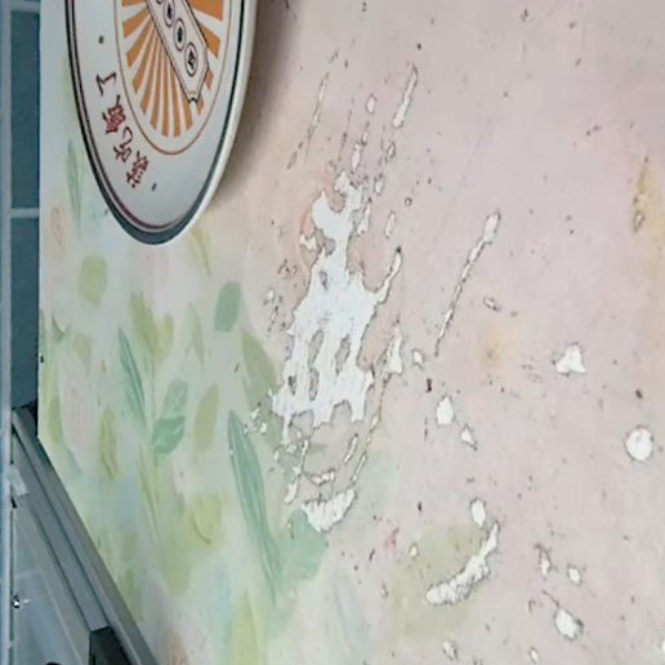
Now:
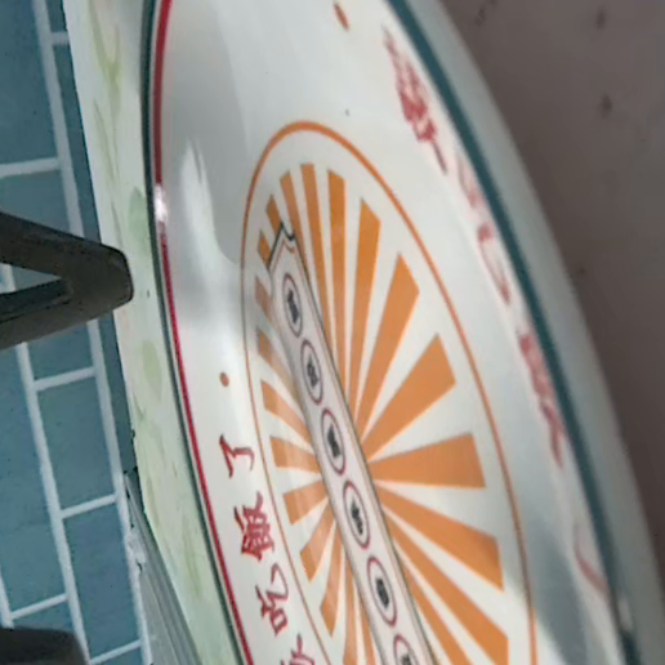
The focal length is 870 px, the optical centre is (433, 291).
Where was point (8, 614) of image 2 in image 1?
out of view
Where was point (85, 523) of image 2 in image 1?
out of view
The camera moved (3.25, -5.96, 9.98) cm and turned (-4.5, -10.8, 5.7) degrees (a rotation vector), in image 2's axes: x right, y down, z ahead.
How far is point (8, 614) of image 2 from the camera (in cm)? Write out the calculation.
In image 1: out of view, so can't triangulate
Estimated depth ≈ 57.0 cm
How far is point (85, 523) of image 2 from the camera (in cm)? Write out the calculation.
In image 1: out of view, so can't triangulate
Estimated depth ≈ 57.3 cm
